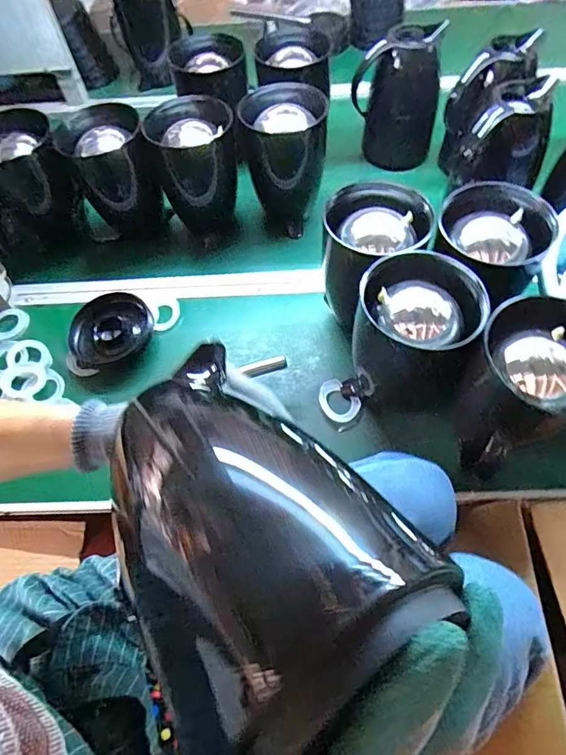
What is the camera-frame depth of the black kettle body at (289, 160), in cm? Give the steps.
Opposite edges: (294, 82), (286, 236)
Physical size across the line of sight ~ 25.2 cm
Size in pixels = sqrt((294 - 286)**2 + (236 - 82)**2) = 154 px
Focal length ~ 460 px
Distance from the camera = focal length * physical size / size in pixels = 460 * 25.2 / 154 = 75.3 cm
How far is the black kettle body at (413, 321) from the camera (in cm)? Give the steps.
Opposite edges: (419, 250), (419, 411)
Physical size across the line of sight ~ 19.2 cm
Size in pixels = 411 - 250 = 161 px
Distance from the camera = focal length * physical size / size in pixels = 460 * 19.2 / 161 = 54.9 cm
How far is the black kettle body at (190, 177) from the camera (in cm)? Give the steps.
Opposite edges: (175, 97), (219, 237)
Physical size across the line of sight ~ 24.1 cm
Size in pixels = sqrt((219 - 175)**2 + (237 - 97)**2) = 147 px
Distance from the camera = focal length * physical size / size in pixels = 460 * 24.1 / 147 = 75.4 cm
